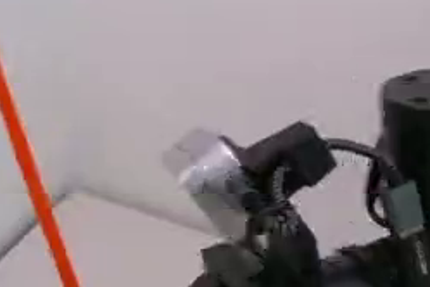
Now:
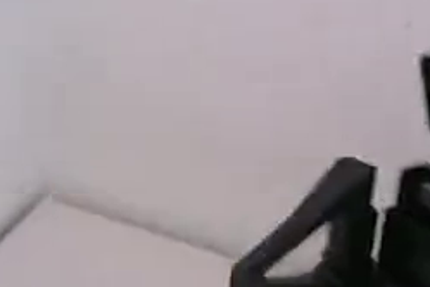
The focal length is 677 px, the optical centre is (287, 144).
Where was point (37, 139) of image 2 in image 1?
[65, 131]
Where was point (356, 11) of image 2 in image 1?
[388, 2]
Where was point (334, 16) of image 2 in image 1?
[365, 8]
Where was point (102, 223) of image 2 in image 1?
[129, 217]
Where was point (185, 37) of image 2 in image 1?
[215, 29]
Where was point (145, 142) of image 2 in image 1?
[173, 136]
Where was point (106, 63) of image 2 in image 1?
[135, 55]
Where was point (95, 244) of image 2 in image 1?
[123, 238]
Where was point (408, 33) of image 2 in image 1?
out of view
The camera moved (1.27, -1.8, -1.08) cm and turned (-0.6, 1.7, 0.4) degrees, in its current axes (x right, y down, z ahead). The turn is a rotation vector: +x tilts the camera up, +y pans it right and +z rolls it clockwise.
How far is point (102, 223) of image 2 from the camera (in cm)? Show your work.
Match in image 1: (129, 217)
Lens distortion: small
With the camera's turn undone = (129, 217) rotated by (0.6, -1.7, -0.4) degrees = (108, 212)
Shift in y = 212 − 223 = -11 px
Pixels from centre = 212 − 144 = 68 px
Depth = (focal length × move down − pixels from centre × move ahead) / shift = (677 × (-1.8) − 68 × (-1.08)) / (-11) = (-1218.6 − (-73.44)) / (-11) = -1145.16 / (-11) = 104.1 cm
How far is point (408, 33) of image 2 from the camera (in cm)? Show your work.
Match in image 1: out of view, so can't triangulate
Depth ≈ 88.6 cm
